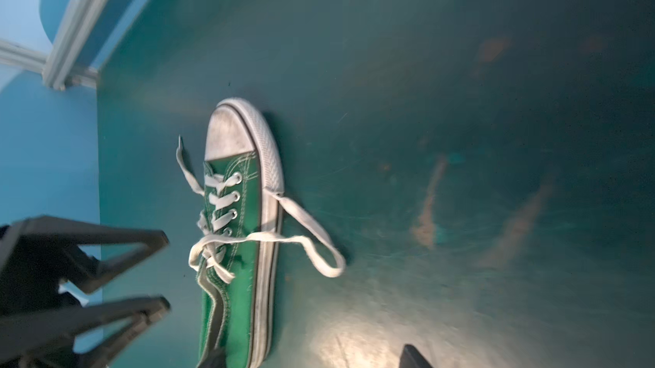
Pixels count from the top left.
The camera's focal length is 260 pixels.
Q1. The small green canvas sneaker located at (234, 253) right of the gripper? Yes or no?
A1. no

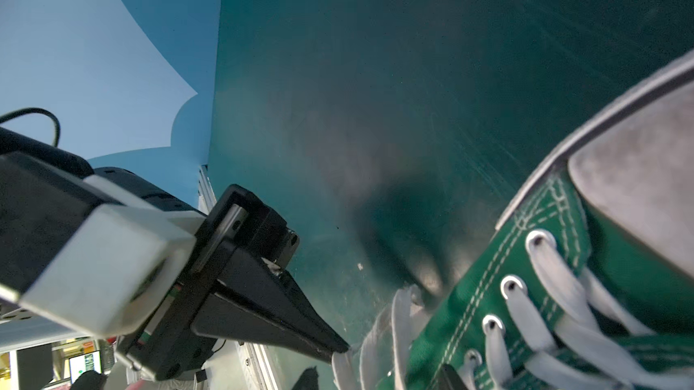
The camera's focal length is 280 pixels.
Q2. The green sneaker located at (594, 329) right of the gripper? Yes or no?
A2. yes

